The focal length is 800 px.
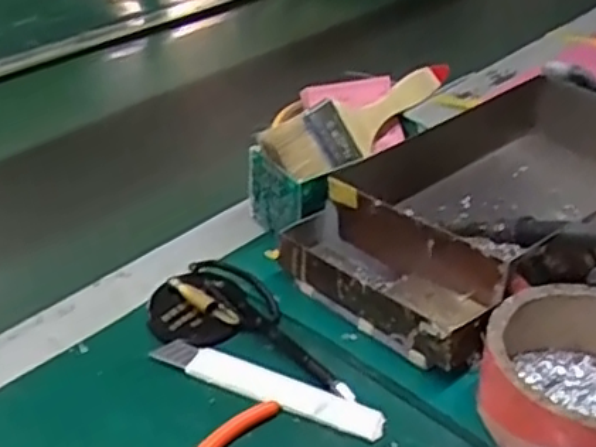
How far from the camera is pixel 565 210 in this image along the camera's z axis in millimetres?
652

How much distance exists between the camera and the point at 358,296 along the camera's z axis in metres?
0.531

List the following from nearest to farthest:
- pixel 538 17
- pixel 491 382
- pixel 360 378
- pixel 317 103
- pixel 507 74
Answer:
pixel 491 382 → pixel 360 378 → pixel 317 103 → pixel 507 74 → pixel 538 17

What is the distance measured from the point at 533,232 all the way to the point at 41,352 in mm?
337

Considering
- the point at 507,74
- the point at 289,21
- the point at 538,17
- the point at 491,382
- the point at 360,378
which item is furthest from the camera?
the point at 289,21

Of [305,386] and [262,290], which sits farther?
[262,290]

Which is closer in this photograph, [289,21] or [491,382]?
[491,382]

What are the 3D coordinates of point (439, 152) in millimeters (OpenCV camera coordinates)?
(119, -60, 672)

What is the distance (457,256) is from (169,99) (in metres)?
0.536

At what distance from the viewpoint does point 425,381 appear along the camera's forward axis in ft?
1.647

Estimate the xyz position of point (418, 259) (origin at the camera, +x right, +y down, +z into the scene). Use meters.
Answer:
(0.082, 0.025, 0.544)

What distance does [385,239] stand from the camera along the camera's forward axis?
562 mm

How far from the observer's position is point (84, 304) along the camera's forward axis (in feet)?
1.848

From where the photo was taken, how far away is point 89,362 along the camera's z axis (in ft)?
1.716

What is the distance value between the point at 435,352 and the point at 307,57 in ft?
1.939

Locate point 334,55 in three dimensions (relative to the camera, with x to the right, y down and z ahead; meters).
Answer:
(0.046, -0.211, 1.003)

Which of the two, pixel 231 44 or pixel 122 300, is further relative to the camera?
pixel 231 44

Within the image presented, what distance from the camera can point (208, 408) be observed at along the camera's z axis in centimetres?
49.0

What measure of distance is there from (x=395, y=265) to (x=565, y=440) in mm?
181

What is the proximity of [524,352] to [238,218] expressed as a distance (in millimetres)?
261

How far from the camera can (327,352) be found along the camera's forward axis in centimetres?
52.2

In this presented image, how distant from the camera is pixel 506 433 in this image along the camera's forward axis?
449 mm

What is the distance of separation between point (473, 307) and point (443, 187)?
0.609 ft
